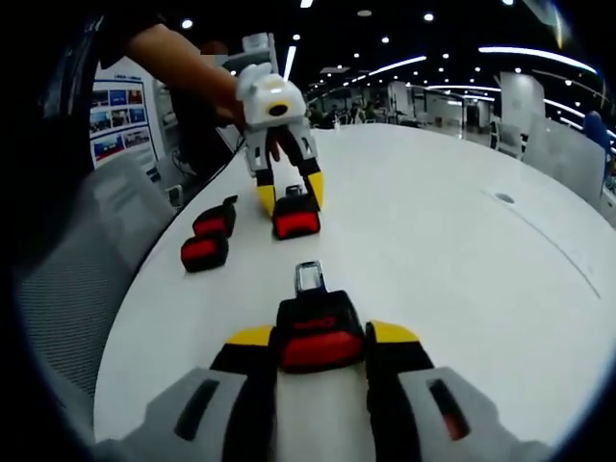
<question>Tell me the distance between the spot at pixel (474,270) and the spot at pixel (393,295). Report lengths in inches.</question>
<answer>3.5 inches</answer>
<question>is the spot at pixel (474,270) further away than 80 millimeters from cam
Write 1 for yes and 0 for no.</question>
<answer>1</answer>
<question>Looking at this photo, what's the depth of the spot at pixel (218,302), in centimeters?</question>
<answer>15.9 centimeters</answer>
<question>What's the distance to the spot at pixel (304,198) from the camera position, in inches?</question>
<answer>9.6 inches</answer>
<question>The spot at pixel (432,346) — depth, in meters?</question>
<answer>0.102 meters</answer>
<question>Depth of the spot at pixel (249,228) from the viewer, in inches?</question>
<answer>10.3 inches</answer>
